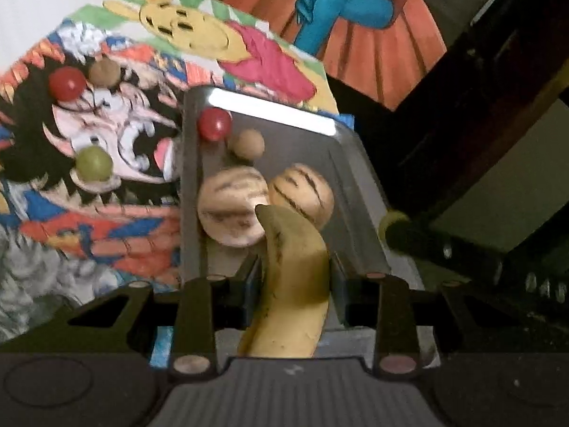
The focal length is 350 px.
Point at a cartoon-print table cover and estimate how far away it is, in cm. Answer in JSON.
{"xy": [7, 161], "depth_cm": 17.3}
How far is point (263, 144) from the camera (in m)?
0.31
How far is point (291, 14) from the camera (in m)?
0.78
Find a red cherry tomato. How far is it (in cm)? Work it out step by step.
Location: (213, 125)
Edge pixels: (197, 124), (231, 124)
Size in the image = 231 - 197 = 34 px
Physical size ~ 3.0 cm
Distance from the camera = focal length * physical size / size in the image = 350 * 3.0 / 34 = 30.9 cm
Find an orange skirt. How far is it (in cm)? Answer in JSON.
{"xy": [385, 62], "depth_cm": 87.3}
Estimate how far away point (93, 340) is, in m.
0.06
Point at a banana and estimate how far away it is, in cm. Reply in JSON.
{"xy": [290, 317], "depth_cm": 11.3}
